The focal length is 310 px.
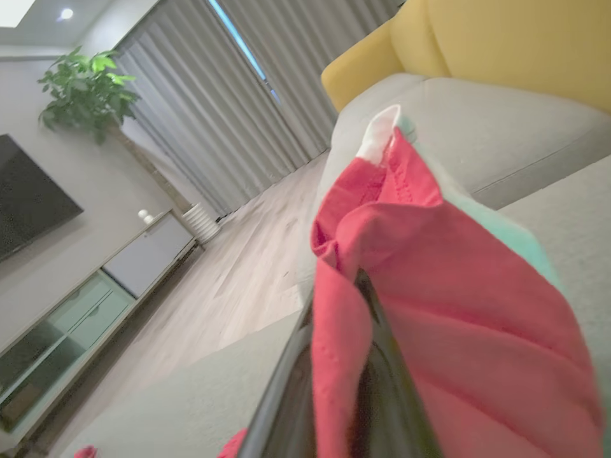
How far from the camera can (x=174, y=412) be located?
0.36m

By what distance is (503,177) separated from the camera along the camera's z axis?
41.8 cm

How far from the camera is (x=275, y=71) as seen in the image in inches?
130.25

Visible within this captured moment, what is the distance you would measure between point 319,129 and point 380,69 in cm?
118.9

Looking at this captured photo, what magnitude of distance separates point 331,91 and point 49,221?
224.4 centimetres

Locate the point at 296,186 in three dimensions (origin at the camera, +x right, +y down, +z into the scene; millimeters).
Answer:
(-80, -395, 2987)

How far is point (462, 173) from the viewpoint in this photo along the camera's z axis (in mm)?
458

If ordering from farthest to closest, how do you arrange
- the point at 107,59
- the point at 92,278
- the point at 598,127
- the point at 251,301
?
the point at 107,59
the point at 92,278
the point at 251,301
the point at 598,127

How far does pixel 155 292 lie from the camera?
2.90 meters

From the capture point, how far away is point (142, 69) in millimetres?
3492

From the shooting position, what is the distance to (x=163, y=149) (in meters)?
3.83

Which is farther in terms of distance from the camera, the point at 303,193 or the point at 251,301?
the point at 303,193

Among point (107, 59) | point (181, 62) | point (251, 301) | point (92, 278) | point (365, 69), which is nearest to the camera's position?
point (251, 301)

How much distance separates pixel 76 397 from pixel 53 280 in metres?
0.79

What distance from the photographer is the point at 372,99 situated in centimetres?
173.3

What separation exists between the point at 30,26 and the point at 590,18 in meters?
3.92

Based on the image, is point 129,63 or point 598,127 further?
point 129,63

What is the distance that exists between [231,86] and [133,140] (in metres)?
1.10

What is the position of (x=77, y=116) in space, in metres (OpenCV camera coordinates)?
(-1.940, -0.959, 2.914)

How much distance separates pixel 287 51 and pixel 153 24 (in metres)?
1.32

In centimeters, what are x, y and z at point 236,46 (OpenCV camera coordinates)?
(-66.3, -177.4, 326.8)

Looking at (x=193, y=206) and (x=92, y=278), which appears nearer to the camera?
(x=92, y=278)

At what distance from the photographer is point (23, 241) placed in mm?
2122
